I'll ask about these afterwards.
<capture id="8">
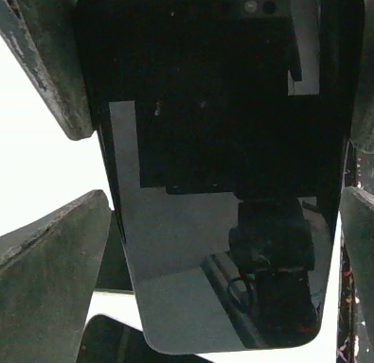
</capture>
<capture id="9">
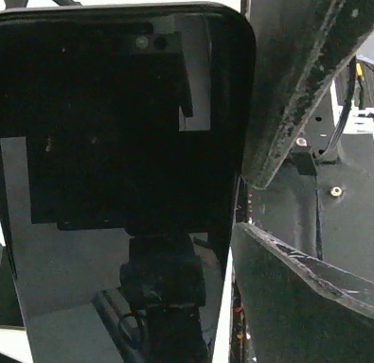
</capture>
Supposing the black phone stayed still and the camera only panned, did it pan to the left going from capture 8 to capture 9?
no
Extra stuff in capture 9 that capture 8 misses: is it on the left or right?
right
